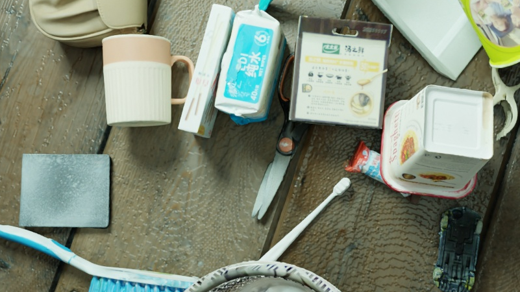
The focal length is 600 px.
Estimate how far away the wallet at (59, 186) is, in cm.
78.1
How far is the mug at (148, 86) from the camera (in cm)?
75.6
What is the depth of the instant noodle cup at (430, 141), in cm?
67.7
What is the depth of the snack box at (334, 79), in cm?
72.5
